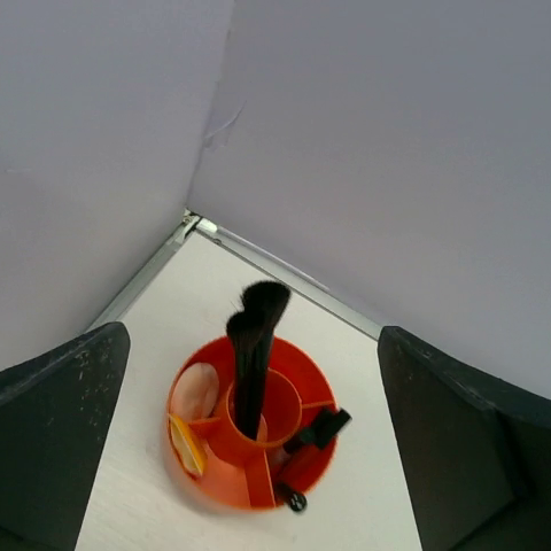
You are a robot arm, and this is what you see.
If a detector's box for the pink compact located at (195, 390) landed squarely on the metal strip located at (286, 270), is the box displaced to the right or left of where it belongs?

Right

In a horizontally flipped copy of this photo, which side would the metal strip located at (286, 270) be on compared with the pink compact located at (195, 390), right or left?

Left

